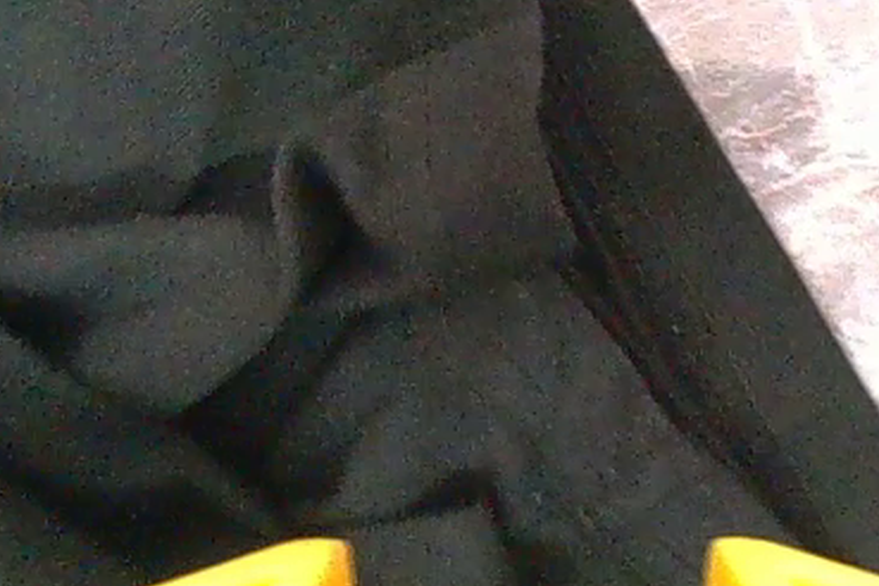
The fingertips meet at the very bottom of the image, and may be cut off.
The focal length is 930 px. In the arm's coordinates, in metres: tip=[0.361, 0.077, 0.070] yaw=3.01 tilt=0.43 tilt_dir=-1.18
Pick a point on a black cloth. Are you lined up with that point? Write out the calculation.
Black cloth: pixel (201, 227)
Going straight down, the gripper lands at: (597, 450)
Offset right in the picture ≈ -0.058 m
Offset up in the picture ≈ 0.033 m
Picture right, in the arm's axes = (cos(yaw), sin(yaw)) = (cos(3.01), sin(3.01)) = (-0.991, 0.131)
Picture up, in the arm's axes = (-sin(yaw), cos(yaw)) = (-0.131, -0.991)
Move = offset right * picture right + offset up * picture up = -0.058 * (-0.991, 0.131) + 0.033 * (-0.131, -0.991) = (0.053, -0.040) m
Target = tip + move = (0.361, 0.077) + (0.053, -0.040) = (0.414, 0.037) m
Length of the move = sqrt(0.053^2 + (-0.040)^2) = 0.066 m
Lined up (within 0.02 m)? 0.066 >= 0.02, so no
